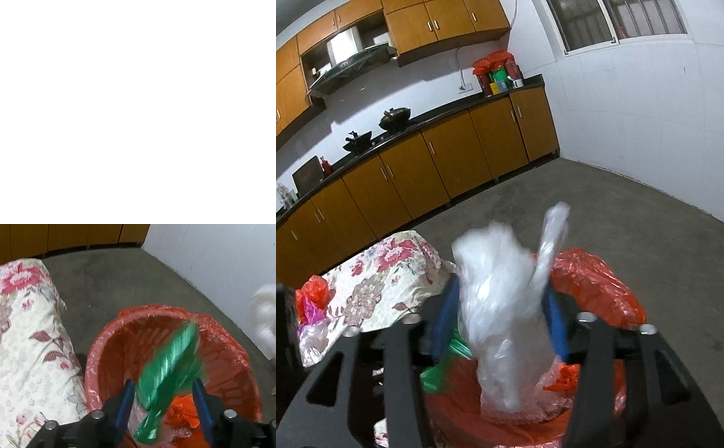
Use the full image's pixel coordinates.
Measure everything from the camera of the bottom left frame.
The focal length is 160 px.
Please estimate how far the white wall at (245,249) lies from the red plastic bag at (231,361). Report lengths in centimetres.
121.8 centimeters
Now find how far the surface at (105,313) is from the surface at (142,340). Report lengths in centimetres.
74.7 centimeters
Depth of the surface at (40,344) from the viewer? Report lengths in centimetres.
19.0 centimeters
Say the depth of the red plastic bag at (231,361). Report lengths in centimetres.
27.8 centimeters
Estimate depth: the white wall at (245,249). Report lengths in centimetres.
97.0 centimeters
Distance of the surface at (142,340) from the lens? Report lengths in centimetres.
30.0 centimeters
Where along the depth axis is the surface at (155,285), counting from the camera? Report lengths in centimetres.
135.5 centimeters
What's the depth to the surface at (186,275)? Report lengths in centimetres.
154.1 centimeters
